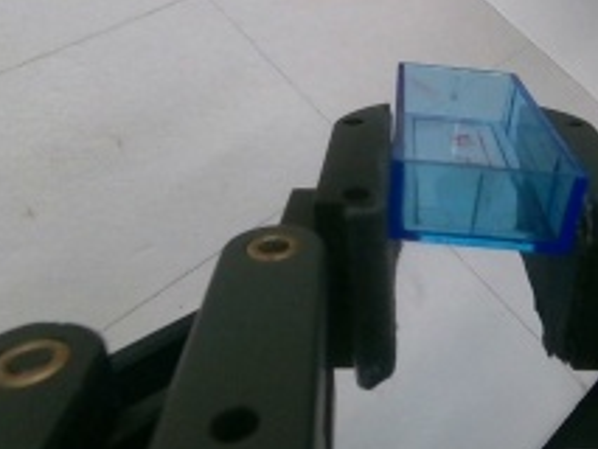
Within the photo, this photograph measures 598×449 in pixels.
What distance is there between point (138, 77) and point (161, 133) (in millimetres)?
24

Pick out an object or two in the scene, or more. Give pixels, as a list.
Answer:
- cap (481,155)

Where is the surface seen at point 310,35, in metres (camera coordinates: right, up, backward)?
(0.005, 0.073, -0.237)

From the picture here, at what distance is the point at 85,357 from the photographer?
67 mm

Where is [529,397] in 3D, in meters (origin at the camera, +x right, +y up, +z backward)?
(0.070, -0.053, -0.178)

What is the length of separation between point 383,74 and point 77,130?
10.7cm

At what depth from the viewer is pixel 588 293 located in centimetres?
8.4

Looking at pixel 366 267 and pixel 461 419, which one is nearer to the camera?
pixel 366 267

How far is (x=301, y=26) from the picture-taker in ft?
0.783

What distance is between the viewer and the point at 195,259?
191mm

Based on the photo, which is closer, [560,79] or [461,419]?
[461,419]

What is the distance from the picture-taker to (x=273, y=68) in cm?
22.8

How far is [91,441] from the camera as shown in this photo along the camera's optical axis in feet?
0.211

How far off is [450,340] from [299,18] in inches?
5.42

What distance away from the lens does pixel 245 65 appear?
0.227 meters

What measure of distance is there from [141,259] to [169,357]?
0.113m

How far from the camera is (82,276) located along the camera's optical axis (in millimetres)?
186

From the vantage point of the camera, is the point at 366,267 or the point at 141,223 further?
the point at 141,223
